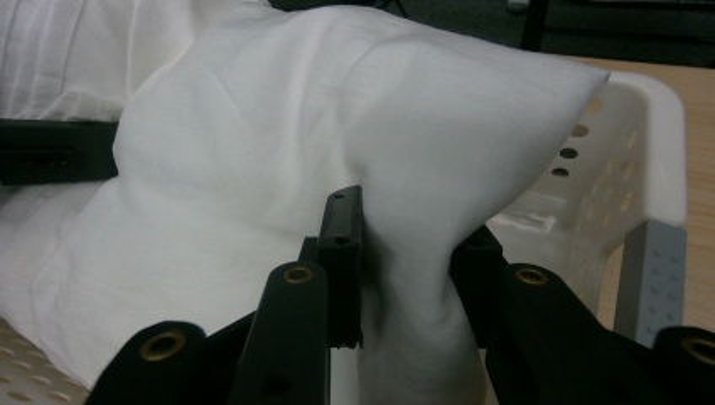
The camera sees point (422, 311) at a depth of 82 millimetres.
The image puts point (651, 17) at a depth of 984 millimetres.
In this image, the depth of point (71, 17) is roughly 143 millimetres.
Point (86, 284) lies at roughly 135 millimetres from the camera.
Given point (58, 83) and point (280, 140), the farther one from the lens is point (58, 83).
